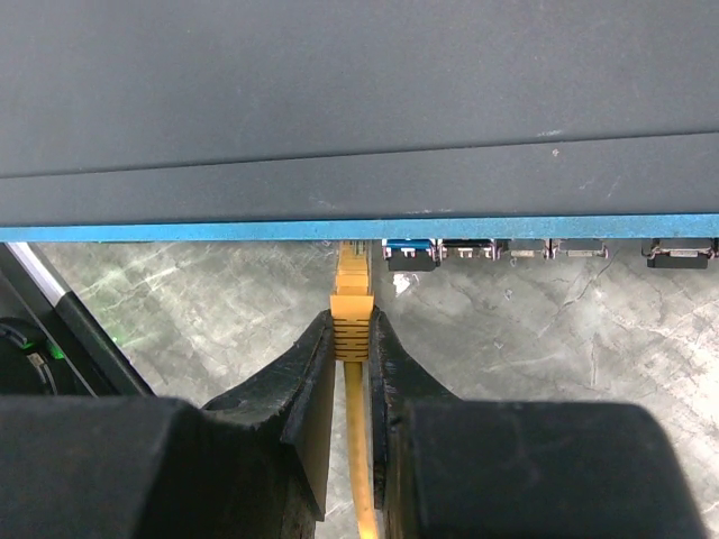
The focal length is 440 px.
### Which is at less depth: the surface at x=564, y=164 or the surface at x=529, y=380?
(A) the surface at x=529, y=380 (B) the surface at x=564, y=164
(B) the surface at x=564, y=164

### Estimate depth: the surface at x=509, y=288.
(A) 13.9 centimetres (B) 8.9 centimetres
(A) 13.9 centimetres

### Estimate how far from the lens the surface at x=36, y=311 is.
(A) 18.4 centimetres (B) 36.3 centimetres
(A) 18.4 centimetres

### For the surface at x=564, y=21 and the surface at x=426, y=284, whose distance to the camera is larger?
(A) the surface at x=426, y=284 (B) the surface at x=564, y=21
(A) the surface at x=426, y=284

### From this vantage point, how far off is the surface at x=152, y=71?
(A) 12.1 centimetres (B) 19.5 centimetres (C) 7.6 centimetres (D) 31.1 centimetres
(A) 12.1 centimetres

